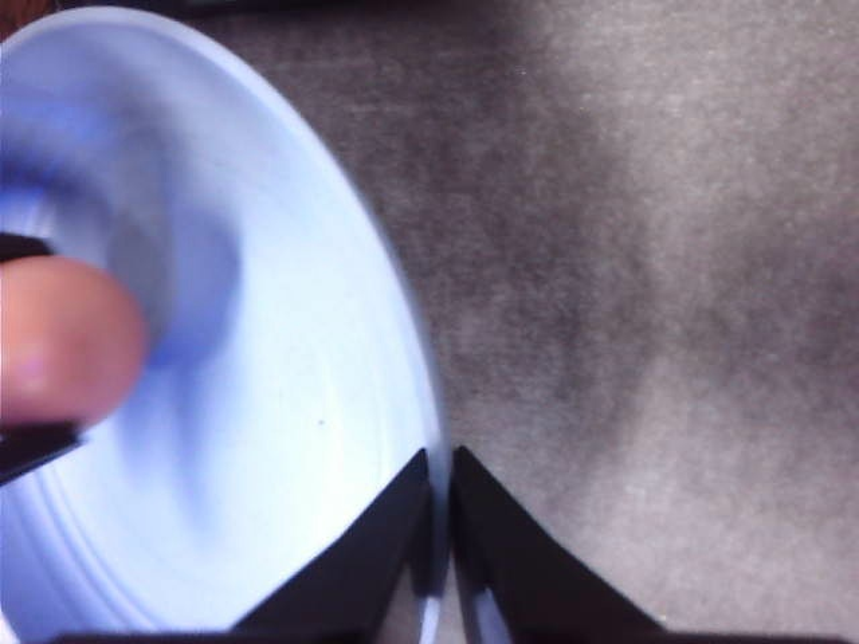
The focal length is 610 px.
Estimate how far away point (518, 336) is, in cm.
16.5
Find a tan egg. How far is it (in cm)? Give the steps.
Position in the image: (73, 328)
Endpoints: (73, 260), (73, 420)
Size in the image = 420 - 260 = 160 px
True size ≈ 4.1 cm
Distance = focal length · true size / size in the image = 610 · 4.1 / 160 = 15.6 cm
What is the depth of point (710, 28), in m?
0.136
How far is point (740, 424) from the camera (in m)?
0.138
